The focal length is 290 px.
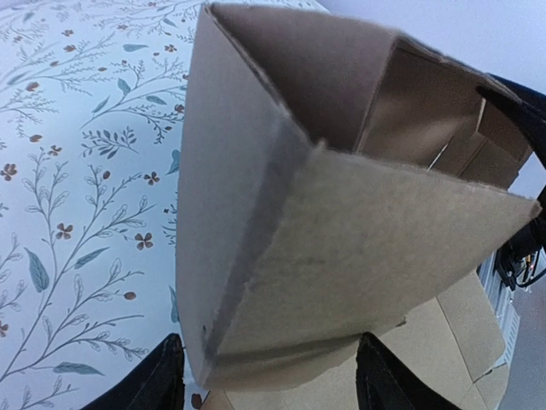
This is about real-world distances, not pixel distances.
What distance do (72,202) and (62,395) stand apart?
139 mm

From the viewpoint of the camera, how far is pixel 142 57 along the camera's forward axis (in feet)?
0.945

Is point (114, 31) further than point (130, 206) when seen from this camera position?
Yes

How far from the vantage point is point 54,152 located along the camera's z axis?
197mm

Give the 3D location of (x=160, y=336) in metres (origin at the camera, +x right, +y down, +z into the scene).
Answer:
(-0.074, 0.091, 0.172)

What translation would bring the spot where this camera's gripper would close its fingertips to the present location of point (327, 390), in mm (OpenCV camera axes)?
(43, 94, 98)

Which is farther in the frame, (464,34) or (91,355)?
(464,34)

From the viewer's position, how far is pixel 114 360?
0.494 ft

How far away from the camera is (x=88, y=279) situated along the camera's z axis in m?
0.168

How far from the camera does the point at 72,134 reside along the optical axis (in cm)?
21.1

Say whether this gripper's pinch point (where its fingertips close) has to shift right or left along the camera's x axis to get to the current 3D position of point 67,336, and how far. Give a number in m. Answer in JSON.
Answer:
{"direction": "left", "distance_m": 0.133}

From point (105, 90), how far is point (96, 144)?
0.070 m

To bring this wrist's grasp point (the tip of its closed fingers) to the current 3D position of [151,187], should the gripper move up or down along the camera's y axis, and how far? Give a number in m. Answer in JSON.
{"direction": "up", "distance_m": 0.063}

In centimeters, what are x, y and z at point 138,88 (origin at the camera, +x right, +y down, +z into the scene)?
(-13.6, -11.6, 26.4)

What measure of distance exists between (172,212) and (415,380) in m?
0.199

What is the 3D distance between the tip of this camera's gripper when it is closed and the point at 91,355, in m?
0.136

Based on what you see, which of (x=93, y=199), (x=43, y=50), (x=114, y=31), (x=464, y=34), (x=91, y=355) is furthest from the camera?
(x=464, y=34)

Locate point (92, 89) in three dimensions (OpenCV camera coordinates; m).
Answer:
(-0.179, -0.112, 0.241)

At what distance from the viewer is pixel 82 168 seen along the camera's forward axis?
203 mm

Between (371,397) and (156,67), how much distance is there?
34.1 cm

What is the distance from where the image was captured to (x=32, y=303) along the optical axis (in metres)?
0.142

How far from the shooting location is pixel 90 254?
177 millimetres

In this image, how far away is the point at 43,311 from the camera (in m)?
0.144

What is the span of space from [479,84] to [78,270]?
255mm

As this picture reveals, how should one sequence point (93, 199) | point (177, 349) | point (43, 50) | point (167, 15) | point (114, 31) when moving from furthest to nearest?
point (167, 15) → point (114, 31) → point (43, 50) → point (93, 199) → point (177, 349)

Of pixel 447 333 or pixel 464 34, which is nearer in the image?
pixel 447 333

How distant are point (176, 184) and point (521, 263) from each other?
0.601 meters
